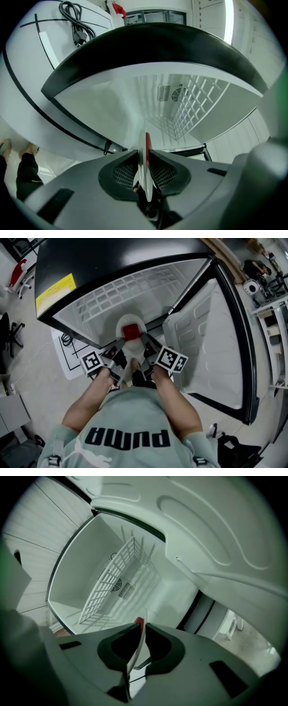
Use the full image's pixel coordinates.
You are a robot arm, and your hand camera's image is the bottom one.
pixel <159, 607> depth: 0.320 meters
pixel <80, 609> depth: 0.235 meters
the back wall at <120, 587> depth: 0.341 meters
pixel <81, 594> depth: 0.294 meters
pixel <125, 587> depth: 0.352 meters
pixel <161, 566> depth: 0.263 meters
